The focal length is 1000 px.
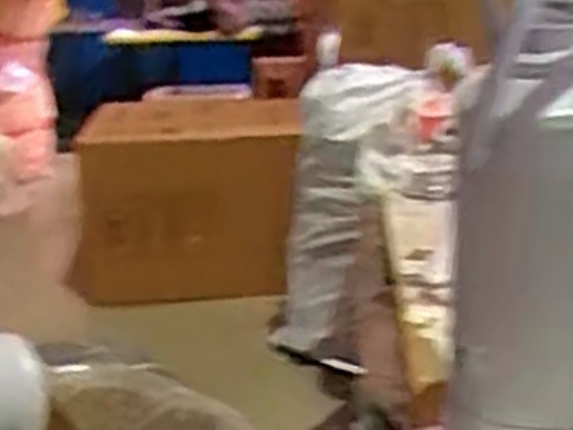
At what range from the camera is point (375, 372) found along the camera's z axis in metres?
1.719

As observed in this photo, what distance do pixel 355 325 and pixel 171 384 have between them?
3.662 feet

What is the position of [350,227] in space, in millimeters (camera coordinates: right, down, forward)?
(147, 28, 2297)

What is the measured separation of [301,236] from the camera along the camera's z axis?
264.9 centimetres

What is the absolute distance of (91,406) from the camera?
129.2 centimetres

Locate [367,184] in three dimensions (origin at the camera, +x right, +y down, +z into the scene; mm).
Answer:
(172, -65, 2120)

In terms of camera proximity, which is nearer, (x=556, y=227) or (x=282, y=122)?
(x=556, y=227)

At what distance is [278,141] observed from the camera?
2.669 metres

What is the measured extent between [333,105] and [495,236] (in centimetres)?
169.6

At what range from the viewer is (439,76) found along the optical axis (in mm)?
2038

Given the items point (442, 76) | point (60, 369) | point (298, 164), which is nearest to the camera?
point (60, 369)

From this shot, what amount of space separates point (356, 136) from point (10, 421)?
3.597 feet

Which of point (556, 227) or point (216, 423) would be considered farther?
point (216, 423)

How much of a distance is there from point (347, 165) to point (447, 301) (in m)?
0.949

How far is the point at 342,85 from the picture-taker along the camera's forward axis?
250.5 centimetres

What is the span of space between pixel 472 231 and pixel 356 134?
4.091 ft

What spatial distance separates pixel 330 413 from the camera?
2.353 metres

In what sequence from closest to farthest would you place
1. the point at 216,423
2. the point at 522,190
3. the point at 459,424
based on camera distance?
the point at 522,190 → the point at 459,424 → the point at 216,423

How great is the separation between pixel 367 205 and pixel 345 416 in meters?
0.513

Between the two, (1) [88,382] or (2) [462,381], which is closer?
(2) [462,381]

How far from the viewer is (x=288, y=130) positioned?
8.603 ft

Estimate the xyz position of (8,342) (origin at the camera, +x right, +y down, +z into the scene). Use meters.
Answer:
(-0.329, 0.151, 1.195)

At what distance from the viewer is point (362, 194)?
7.112 ft
